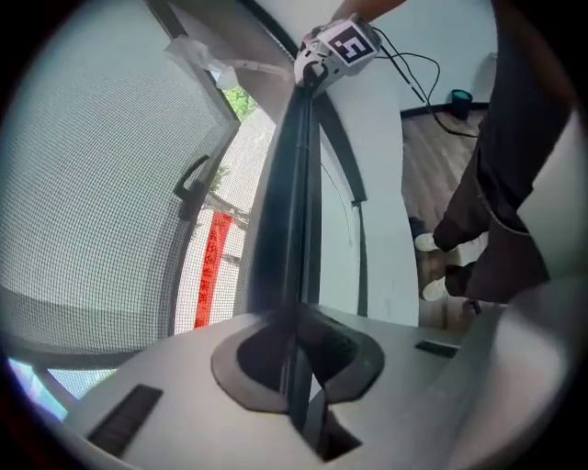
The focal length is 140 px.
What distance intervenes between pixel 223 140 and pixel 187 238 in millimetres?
359

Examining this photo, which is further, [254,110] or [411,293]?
[411,293]

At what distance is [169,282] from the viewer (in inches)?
9.74

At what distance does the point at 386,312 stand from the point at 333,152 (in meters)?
0.914

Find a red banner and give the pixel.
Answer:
(210, 267)

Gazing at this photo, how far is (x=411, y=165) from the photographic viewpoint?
34.18 inches

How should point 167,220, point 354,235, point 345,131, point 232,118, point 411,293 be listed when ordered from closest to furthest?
point 167,220 < point 232,118 < point 345,131 < point 411,293 < point 354,235

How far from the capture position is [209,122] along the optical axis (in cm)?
34.5

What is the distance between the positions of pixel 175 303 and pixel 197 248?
0.148 metres

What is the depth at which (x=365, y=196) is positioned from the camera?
909 mm

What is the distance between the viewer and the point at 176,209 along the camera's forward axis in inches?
11.19

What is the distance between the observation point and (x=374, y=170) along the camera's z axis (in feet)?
2.206

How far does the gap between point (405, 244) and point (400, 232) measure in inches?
3.29

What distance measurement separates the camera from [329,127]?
492mm

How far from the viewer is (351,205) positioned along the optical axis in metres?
0.943

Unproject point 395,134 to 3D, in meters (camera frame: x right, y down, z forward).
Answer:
(0.447, -0.443, 0.449)

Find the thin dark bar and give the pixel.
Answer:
(288, 202)

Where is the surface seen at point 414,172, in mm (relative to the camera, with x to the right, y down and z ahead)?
(963, -500, 841)

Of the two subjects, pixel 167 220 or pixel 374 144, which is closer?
pixel 167 220
